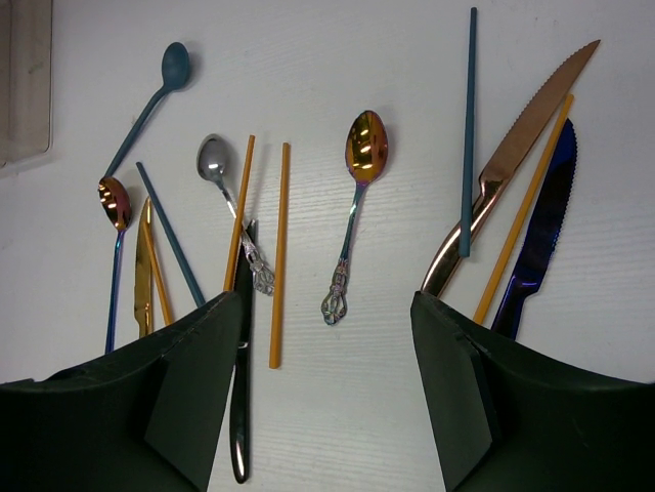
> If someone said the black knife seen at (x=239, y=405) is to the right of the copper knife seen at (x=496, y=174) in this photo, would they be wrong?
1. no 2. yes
2
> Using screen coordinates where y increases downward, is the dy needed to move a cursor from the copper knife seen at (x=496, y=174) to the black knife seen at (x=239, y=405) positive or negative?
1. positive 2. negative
1
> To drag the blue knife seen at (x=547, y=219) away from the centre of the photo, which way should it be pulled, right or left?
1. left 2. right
2
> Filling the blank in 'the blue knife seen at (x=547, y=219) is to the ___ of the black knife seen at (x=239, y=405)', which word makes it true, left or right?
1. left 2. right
2
